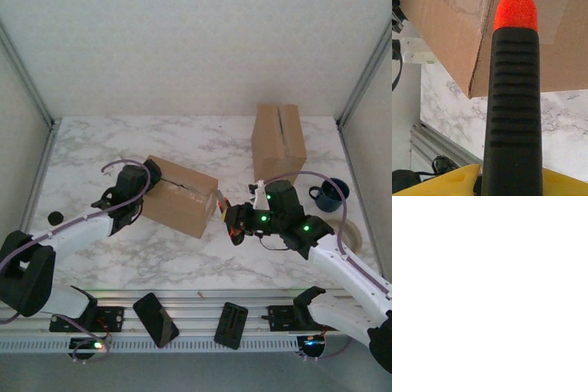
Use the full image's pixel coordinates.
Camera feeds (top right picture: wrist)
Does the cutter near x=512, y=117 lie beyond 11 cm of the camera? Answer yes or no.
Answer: No
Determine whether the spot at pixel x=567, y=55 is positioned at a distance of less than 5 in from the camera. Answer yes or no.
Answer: No
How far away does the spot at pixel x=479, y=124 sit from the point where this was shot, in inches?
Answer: 18.2 in from the camera.
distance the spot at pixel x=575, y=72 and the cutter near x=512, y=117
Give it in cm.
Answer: Roughly 14.5 cm in a straight line.
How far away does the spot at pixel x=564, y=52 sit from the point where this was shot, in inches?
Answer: Somewhere near 6.9 in.
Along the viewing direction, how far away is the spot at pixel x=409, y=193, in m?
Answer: That's 0.075 m.
